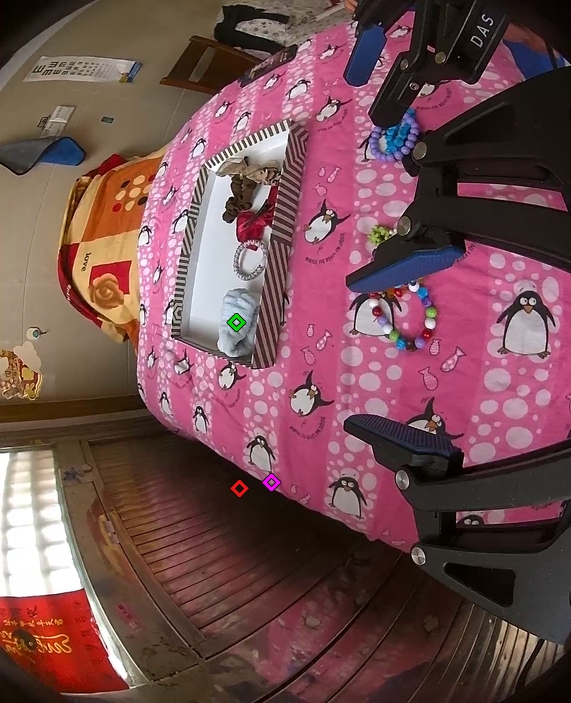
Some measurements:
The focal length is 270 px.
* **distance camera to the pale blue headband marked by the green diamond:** 31.7 centimeters.
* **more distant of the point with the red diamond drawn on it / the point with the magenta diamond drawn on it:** The point with the red diamond drawn on it.
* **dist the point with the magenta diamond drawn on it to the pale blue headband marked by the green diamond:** 21.3 centimeters.
